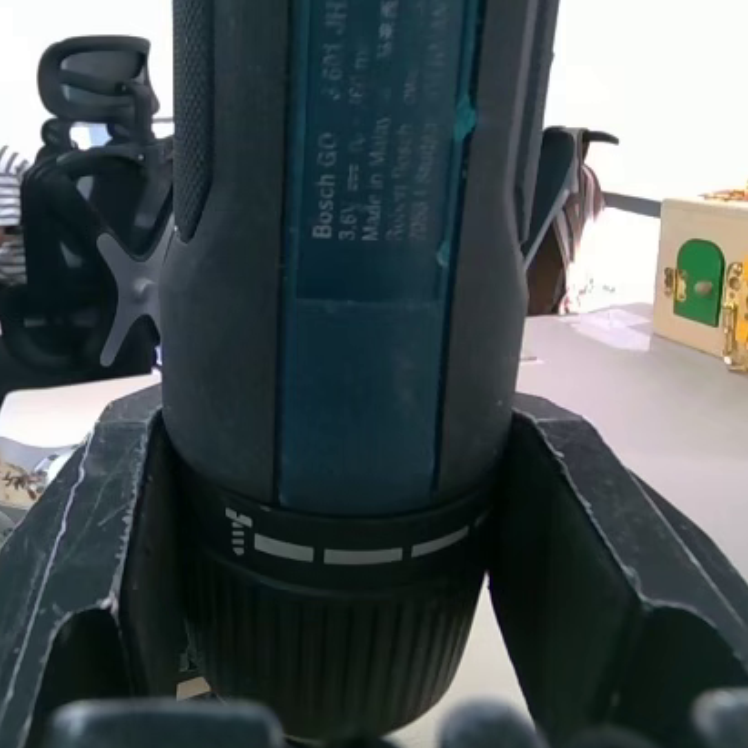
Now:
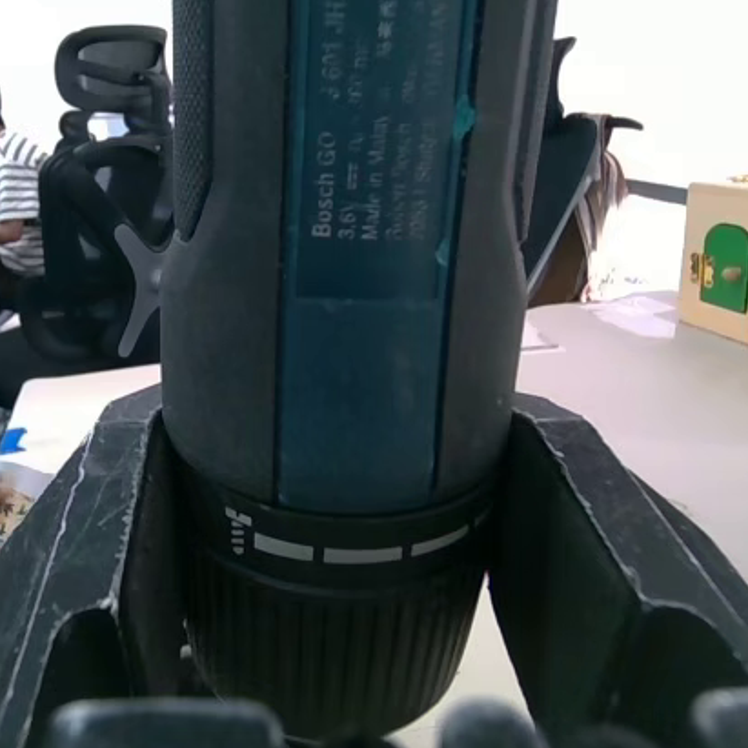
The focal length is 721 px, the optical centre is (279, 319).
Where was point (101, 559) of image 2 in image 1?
on the gripper
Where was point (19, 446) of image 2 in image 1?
hidden
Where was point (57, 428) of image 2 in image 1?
[40, 440]
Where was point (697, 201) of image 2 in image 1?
[671, 216]
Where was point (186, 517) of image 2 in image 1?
on the gripper
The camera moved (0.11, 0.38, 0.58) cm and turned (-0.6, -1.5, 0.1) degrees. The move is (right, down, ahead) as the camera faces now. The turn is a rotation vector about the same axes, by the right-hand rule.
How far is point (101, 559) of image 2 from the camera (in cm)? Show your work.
In image 1: it moves with the camera, so can't triangulate
Depth: about 5.9 cm
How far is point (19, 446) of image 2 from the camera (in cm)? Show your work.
In image 1: hidden, so can't triangulate
Depth: about 53.8 cm
